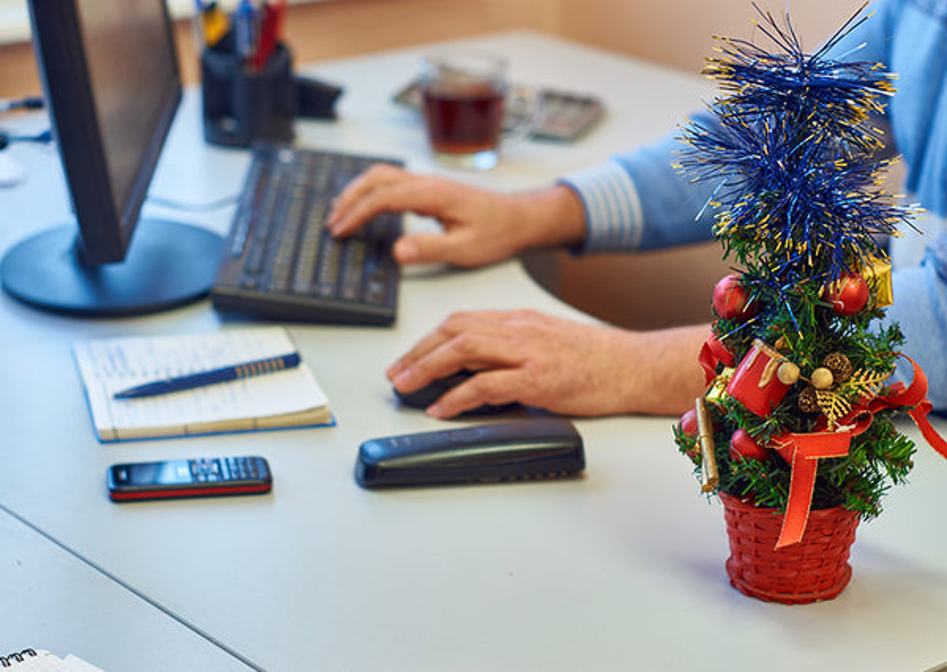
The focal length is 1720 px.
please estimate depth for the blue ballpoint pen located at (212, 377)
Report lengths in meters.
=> 1.25
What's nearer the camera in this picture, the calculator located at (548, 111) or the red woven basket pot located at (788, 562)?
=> red woven basket pot
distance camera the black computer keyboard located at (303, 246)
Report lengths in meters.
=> 1.44
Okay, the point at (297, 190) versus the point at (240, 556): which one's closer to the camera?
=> point at (240, 556)
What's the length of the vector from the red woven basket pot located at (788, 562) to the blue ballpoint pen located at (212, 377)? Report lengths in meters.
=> 0.45
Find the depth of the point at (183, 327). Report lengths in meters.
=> 1.35
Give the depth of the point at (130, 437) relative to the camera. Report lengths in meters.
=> 1.20
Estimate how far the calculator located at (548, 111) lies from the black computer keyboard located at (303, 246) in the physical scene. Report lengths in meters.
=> 0.51
